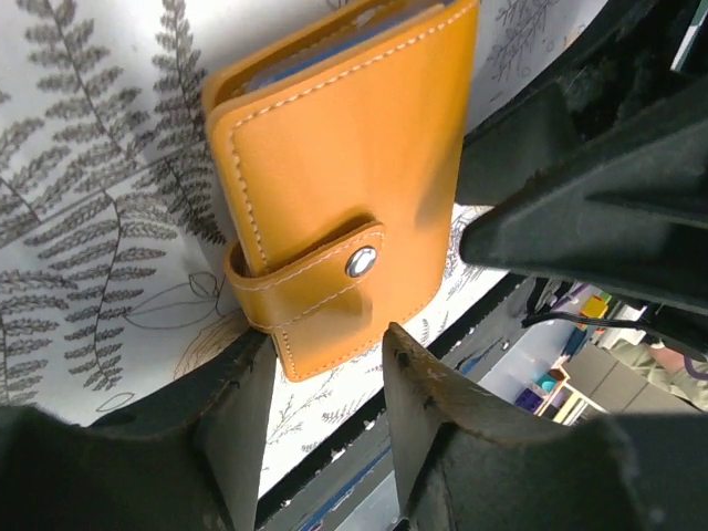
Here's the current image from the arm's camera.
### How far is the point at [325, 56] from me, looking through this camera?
92 mm from the camera.

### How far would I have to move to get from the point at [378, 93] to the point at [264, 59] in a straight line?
About 24 mm.

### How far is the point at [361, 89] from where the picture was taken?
Around 96 mm.

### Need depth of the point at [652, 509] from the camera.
Roughly 30 mm.

